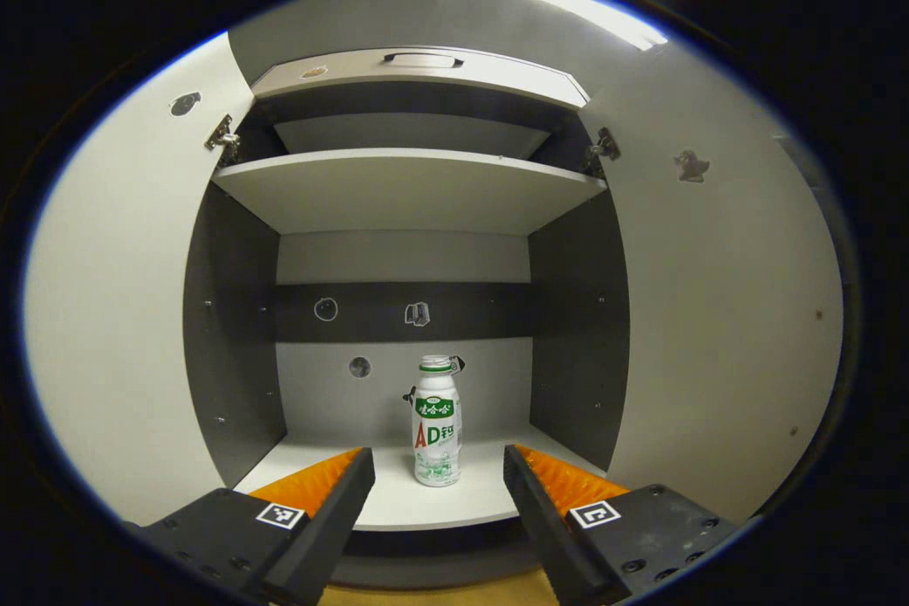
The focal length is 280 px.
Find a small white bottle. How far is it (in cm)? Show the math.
Pixel: (437, 424)
Opposite edges: (411, 420), (461, 421)
Apparent size = √((461 - 411)² + (421 - 420)²) = 50 px
Real size ≈ 6.2 cm
Distance = focal length · real size / apparent size = 280 · 6.2 / 50 = 34.7 cm
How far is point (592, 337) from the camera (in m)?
0.359
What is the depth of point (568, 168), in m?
0.366
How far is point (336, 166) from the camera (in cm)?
27.0
